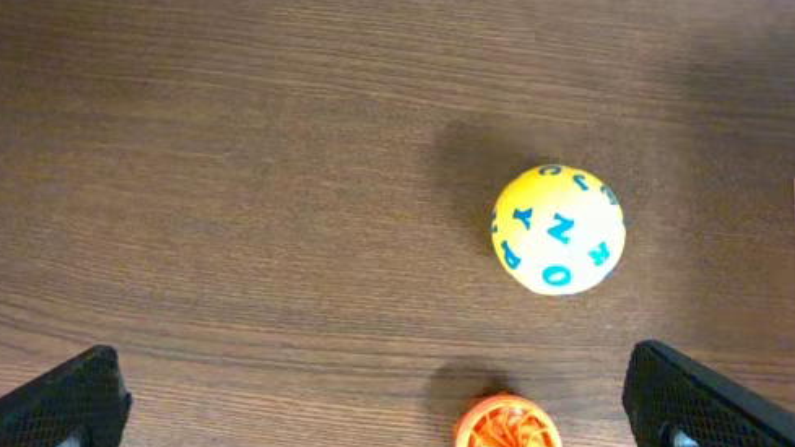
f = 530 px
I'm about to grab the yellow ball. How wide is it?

The yellow ball has a width of 6.2 cm.

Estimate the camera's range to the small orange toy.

Relative to the camera, the small orange toy sits at a depth of 25.8 cm.

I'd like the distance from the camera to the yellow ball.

From the lens, the yellow ball is about 24.5 cm away.

